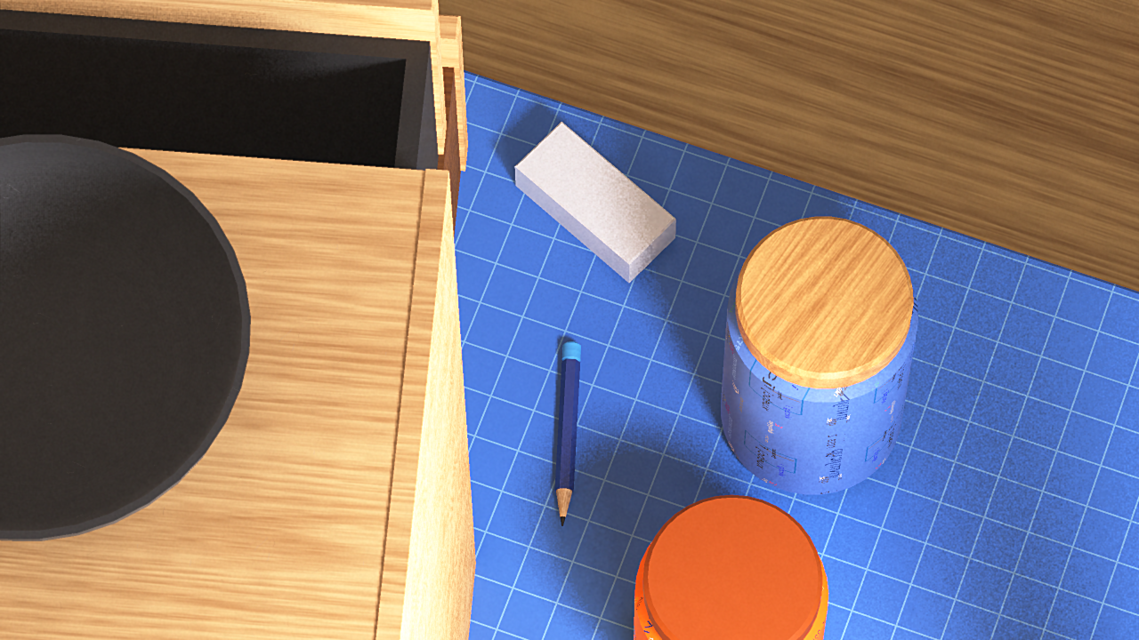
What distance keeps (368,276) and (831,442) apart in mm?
395

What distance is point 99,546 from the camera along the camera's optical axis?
1597 mm

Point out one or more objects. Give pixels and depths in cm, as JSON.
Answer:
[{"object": "box", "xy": [595, 202], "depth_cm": 207.4}]

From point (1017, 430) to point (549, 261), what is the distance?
223mm

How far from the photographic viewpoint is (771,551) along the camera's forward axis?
6.342 ft

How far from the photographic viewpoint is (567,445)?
204.5 cm

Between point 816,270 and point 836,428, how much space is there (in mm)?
73

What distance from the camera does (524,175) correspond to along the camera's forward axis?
2081 mm

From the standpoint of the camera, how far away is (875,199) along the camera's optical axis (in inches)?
114.69

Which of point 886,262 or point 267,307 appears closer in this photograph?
point 267,307

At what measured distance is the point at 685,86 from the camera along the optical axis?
2.944 meters

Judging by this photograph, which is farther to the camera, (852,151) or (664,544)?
(852,151)

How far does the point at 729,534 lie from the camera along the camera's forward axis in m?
1.936

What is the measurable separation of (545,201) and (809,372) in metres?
0.213

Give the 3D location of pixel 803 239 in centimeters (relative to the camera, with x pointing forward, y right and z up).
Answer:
(194.3, 9.8, 3.4)

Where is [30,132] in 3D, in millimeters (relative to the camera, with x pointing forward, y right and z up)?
(1794, -208, 73)

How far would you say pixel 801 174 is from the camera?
2.920 m

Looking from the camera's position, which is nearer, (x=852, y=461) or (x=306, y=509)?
(x=306, y=509)
